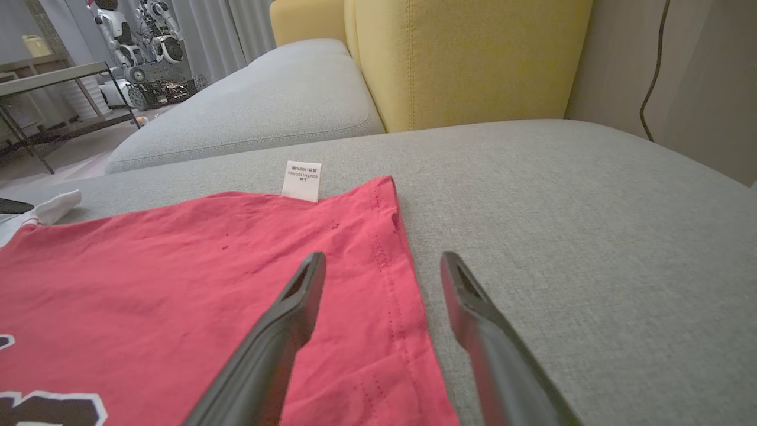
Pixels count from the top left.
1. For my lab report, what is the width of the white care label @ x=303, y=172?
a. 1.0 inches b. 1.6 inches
a.
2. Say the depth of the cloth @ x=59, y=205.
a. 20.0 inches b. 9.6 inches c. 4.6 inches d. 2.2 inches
b.
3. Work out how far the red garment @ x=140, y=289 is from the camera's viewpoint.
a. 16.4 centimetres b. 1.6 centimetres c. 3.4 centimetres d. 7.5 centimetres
a.
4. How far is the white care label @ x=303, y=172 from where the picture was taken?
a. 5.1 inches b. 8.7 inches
b.
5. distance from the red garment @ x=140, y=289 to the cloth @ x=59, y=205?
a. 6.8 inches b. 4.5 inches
a.
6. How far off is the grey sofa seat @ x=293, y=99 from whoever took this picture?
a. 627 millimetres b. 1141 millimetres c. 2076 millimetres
a.
